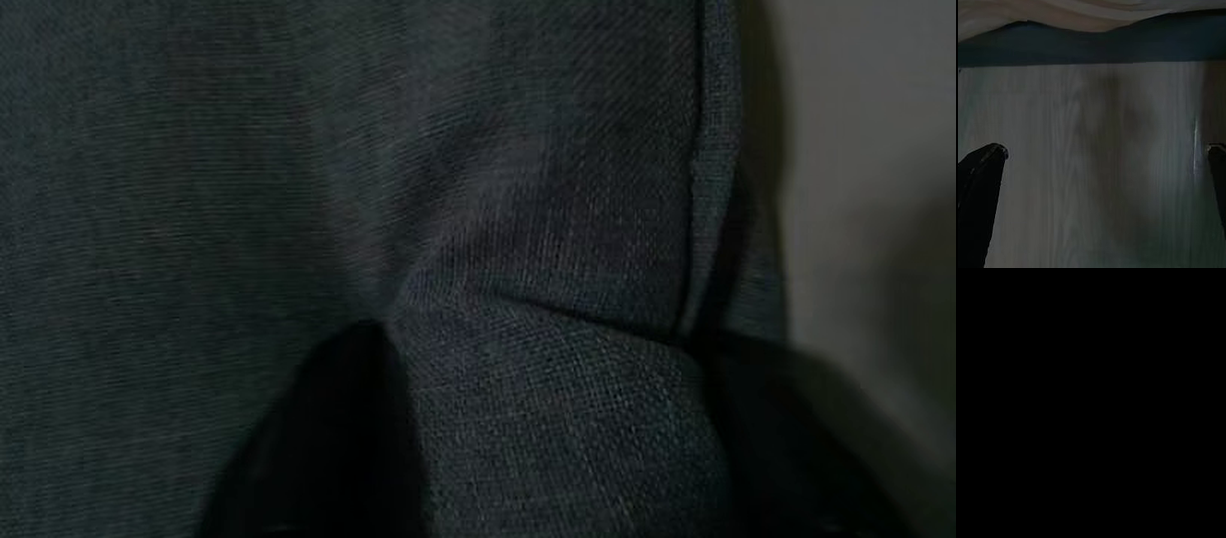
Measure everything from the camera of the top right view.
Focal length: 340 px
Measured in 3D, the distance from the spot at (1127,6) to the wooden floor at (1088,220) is 0.370 m.
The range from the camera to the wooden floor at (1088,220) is 0.521 m.
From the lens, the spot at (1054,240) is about 0.530 m away.
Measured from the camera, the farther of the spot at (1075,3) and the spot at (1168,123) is the spot at (1168,123).
